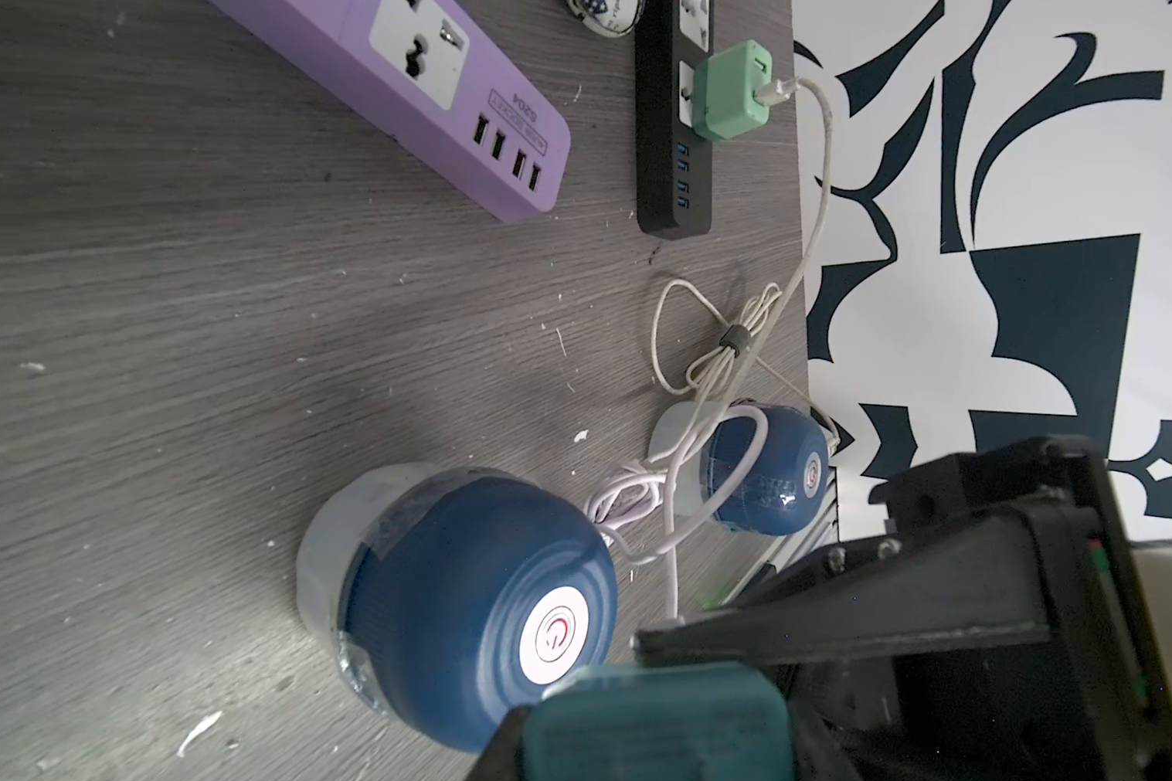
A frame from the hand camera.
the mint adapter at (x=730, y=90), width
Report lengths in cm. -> 4.3 cm
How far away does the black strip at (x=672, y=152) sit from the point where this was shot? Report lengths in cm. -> 33.4 cm
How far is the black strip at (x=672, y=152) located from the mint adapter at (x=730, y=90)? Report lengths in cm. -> 6.2 cm
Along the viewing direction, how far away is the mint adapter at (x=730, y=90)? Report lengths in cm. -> 34.7 cm
